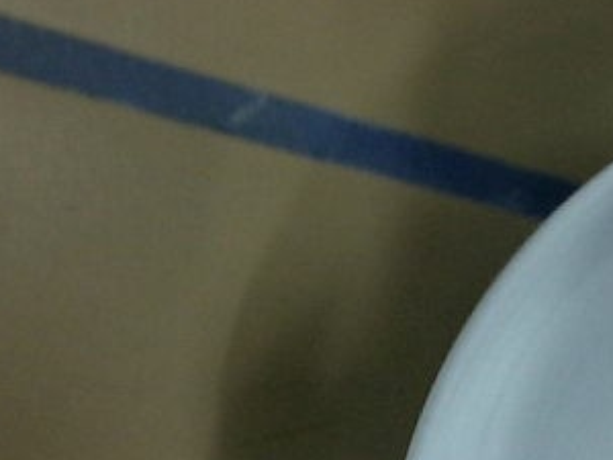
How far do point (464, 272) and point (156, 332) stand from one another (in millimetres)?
66

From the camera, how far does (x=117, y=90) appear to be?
186 millimetres

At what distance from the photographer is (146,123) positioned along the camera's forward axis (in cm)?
18.8

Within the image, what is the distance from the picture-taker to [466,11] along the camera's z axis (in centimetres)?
19.3

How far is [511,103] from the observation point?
0.20m

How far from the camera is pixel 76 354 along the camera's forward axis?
195 mm

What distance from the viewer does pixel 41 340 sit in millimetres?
194

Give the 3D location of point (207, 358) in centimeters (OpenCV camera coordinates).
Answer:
(-2.0, 2.6, 20.0)

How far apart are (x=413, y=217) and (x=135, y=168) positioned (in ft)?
0.19

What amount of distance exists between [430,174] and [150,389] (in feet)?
0.24

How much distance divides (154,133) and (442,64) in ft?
0.20

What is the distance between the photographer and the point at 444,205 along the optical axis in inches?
7.91

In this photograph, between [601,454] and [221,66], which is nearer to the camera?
[221,66]

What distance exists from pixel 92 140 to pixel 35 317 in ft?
0.12

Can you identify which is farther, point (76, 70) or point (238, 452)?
point (238, 452)

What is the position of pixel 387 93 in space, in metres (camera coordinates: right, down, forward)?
(0.016, -0.028, 0.194)

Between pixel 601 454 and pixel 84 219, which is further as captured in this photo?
pixel 601 454

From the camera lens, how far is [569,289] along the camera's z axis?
0.663 ft

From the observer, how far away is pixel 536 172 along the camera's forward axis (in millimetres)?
202

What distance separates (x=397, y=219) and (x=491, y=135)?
0.089ft

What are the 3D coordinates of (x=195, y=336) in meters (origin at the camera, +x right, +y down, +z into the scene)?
(-0.022, 0.022, 0.199)
